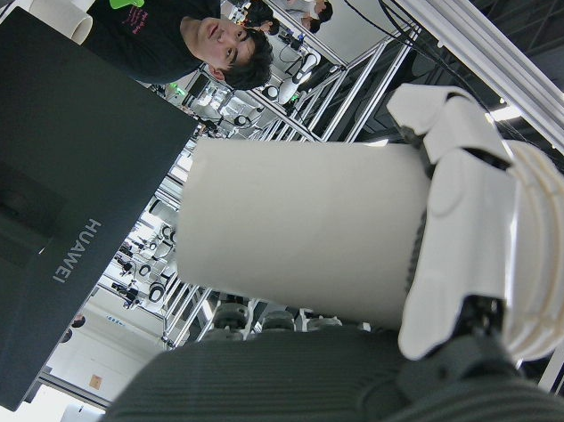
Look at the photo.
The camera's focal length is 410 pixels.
Pixel (495, 36) lies at roughly 60.7 centimetres from the camera.
Pixel (424, 196) lies at roughly 10.7 centimetres from the camera.
The nearer to the camera, of pixel (423, 298) and pixel (400, 246), is pixel (423, 298).
In this image, the depth of pixel (519, 309) is roughly 9.7 centimetres.
From the viewpoint of this photo, pixel (268, 344) is 10.1 centimetres away.
The estimated depth of pixel (312, 400) from the camera is 8.1 centimetres.
The straight-line distance between pixel (424, 196) and pixel (400, 246) is 1.4 centimetres.
